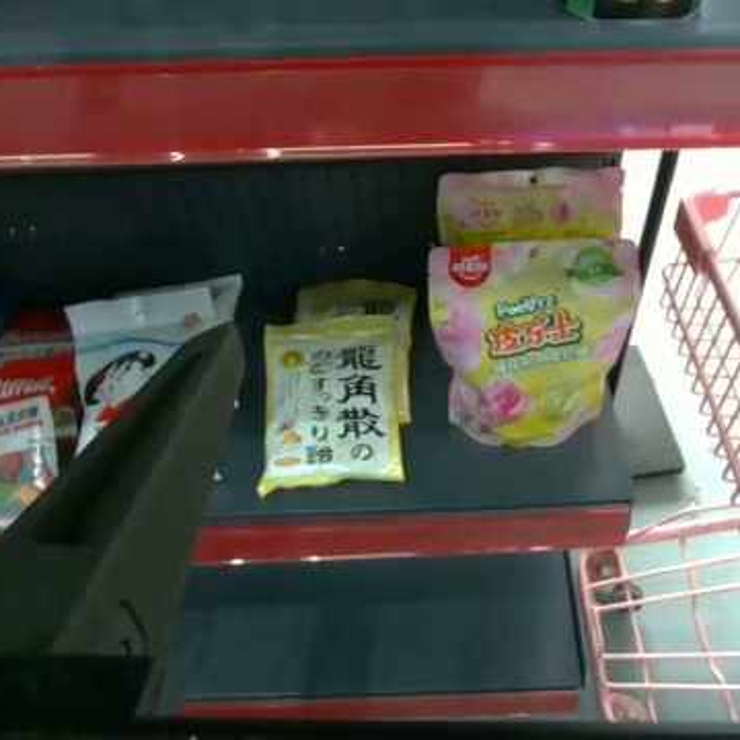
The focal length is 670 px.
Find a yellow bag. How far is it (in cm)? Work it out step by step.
Pixel: (331, 410)
Endpoints: (265, 408), (392, 401)
Span in the image = √((392 - 265)² + (408 - 401)²) = 127 px
Real span ≈ 12.1 cm
Depth = focal length · real span / span in the image = 670 · 12.1 / 127 = 63.8 cm
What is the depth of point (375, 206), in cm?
69.2
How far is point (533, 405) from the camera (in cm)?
60.2
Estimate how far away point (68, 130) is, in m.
0.275
